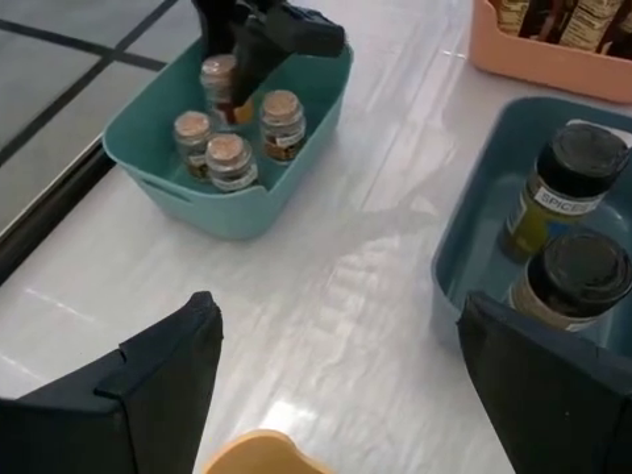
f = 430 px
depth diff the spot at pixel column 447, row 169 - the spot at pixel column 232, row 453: 0.19 m
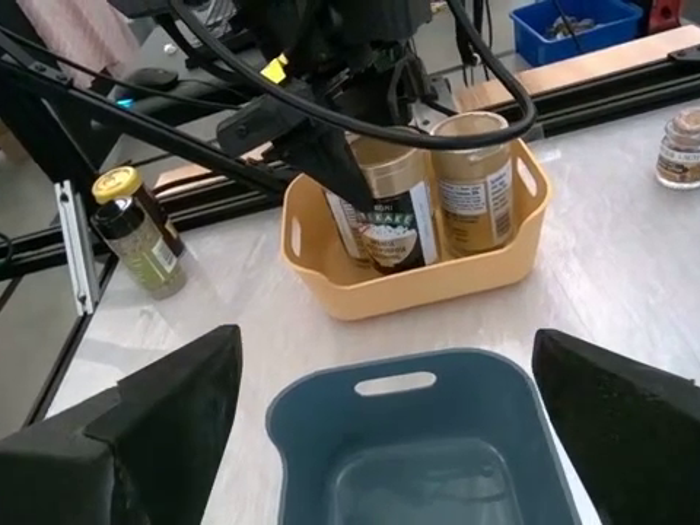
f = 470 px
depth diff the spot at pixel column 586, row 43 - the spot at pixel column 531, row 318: 1.83 m
